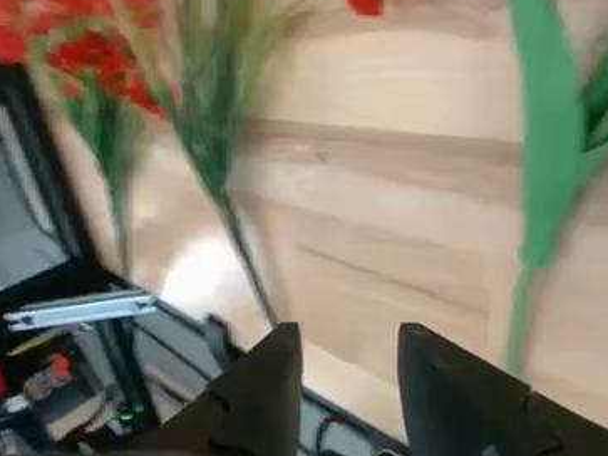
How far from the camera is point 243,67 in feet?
0.87

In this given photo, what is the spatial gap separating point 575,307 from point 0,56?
0.34 m

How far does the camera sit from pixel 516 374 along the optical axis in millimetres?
221

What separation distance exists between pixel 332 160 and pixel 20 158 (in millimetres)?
455

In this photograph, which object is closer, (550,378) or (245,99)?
(550,378)

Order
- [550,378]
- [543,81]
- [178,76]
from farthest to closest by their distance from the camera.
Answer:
[178,76], [550,378], [543,81]

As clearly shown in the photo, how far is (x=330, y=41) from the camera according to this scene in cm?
22.0

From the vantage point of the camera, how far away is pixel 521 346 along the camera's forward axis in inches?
8.38

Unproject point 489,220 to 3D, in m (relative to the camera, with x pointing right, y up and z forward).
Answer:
(0.068, 0.003, 0.200)

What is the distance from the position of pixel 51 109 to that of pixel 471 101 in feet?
1.41

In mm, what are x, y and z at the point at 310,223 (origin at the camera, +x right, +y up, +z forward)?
(3, 2, 281)

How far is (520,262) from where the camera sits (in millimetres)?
197

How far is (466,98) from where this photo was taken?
0.611ft

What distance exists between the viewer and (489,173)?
0.629ft

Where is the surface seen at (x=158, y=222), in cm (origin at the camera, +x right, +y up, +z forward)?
(-11.5, 0.4, 42.7)

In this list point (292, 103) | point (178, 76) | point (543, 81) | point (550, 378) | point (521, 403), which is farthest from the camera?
point (178, 76)

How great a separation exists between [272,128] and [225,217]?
7.3cm

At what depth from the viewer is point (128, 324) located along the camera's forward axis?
1.960ft

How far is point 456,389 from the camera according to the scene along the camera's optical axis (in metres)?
0.07

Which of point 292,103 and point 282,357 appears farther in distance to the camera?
point 292,103

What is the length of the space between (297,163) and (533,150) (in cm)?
12.1

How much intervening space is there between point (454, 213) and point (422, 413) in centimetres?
13.3

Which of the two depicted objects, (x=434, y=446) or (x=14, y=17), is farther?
(x=14, y=17)
